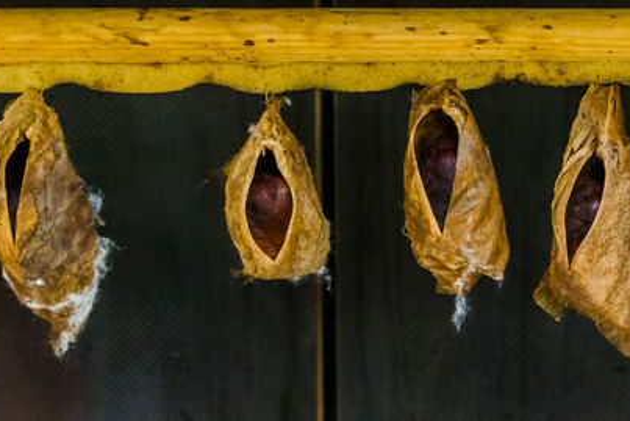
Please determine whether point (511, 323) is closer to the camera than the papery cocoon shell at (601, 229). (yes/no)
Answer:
no
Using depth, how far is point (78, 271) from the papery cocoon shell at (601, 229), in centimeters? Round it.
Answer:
15 centimeters
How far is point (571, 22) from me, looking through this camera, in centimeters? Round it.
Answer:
26 centimeters
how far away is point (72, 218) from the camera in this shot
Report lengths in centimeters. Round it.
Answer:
28 centimeters
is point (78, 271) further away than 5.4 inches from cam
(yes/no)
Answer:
yes
